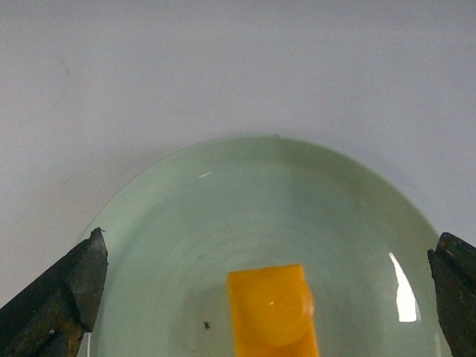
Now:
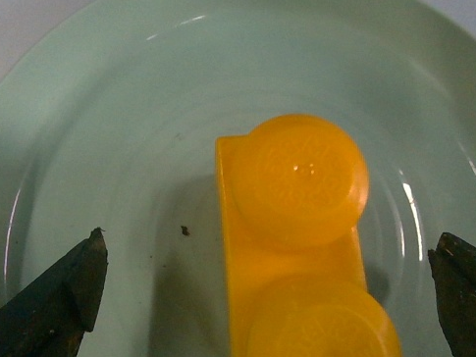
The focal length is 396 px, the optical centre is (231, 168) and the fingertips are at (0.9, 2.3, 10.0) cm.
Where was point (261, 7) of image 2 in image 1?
[257, 163]
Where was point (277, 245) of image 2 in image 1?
[266, 342]
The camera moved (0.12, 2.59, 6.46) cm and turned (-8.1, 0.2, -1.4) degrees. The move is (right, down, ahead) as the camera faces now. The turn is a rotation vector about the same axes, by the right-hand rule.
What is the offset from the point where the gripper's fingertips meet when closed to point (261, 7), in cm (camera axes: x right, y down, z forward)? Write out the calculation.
Match in image 1: (257, 163)
Lens distortion: small
Corrected for the turn = (257, 163) rotated by (8.1, -0.2, 1.4) degrees = (257, 107)
Shift in y = 107 - 7 = 100 px
Pixels from centre = 107 - 168 = -61 px
Depth = (focal length × move down - pixels from centre × move ahead) / shift = (396 × 2.59 - (-61) × 6.46) / 100 = (1025.64 - (-394.06)) / 100 = 1419.7 / 100 = 14.2 cm
Right of the camera = (x - centre x) × depth / focal length = (261 - 231) × 14.2 / 396 = 1.1 cm
Down from the camera = (y - centre y) × depth / focal length = (7 - 168) × 14.2 / 396 = -5.8 cm
Offset = (right, down, depth) - fingertips = (1.1, -5.8, 14.2) - (0.9, 2.3, 10.0) = (0.2, -8.1, 4.2) cm
Between the fingers? no
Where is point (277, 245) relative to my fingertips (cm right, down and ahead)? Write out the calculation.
Match in image 1: (266, 342)
Lens distortion: small, but there's too little parallax to triangulate reliably
Depth ≈ 8.0 cm
Right of the camera = (x - centre x) × depth / focal length = (277 - 231) × 8.0 / 396 = 0.9 cm
Down from the camera = (y - centre y) × depth / focal length = (245 - 168) × 8.0 / 396 = 1.6 cm
Offset = (right, down, depth) - fingertips = (0.9, 1.6, 8.0) - (0.9, 2.3, 10.0) = (0.0, -0.7, -2.0) cm
Between the fingers? maybe
